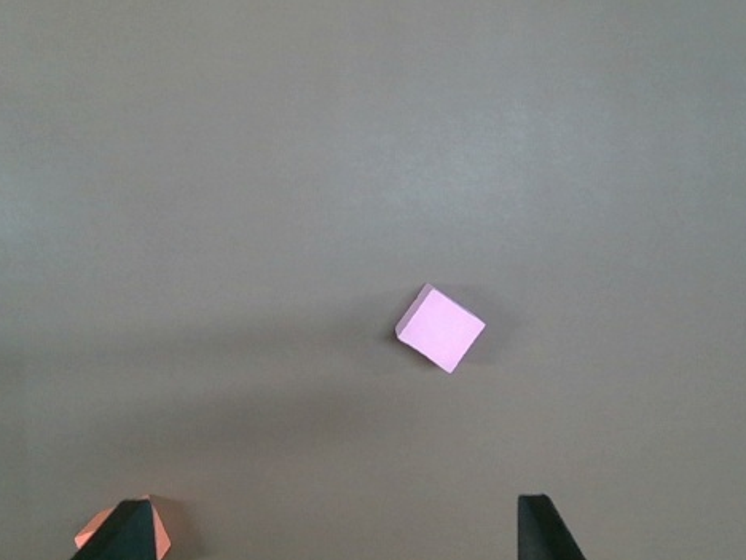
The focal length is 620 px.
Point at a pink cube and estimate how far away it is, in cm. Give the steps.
Pixel: (435, 326)
Edges: (409, 308), (467, 349)
Size in the image = sqrt((467 - 409)^2 + (349 - 308)^2) = 71 px
True size ≈ 6.9 cm
Depth = focal length * true size / size in the image = 620 * 6.9 / 71 = 60.3 cm
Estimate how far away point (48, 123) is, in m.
0.635
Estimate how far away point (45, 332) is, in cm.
65.3
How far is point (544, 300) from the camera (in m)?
0.649
